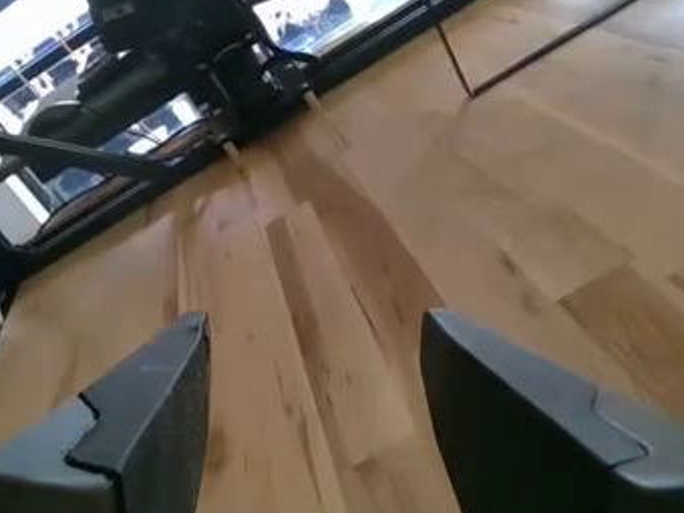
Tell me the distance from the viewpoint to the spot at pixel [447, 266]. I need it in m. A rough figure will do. Maybe 0.39 m.
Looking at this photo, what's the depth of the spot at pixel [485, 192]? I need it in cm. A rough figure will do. Around 43 cm.
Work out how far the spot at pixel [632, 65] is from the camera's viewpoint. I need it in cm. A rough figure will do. It's 47 cm away.
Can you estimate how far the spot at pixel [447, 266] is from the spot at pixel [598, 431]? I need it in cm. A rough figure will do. Around 33 cm, point to point.
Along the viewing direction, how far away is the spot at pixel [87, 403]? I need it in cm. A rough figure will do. It's 7 cm away.
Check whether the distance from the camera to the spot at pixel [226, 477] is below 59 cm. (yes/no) yes
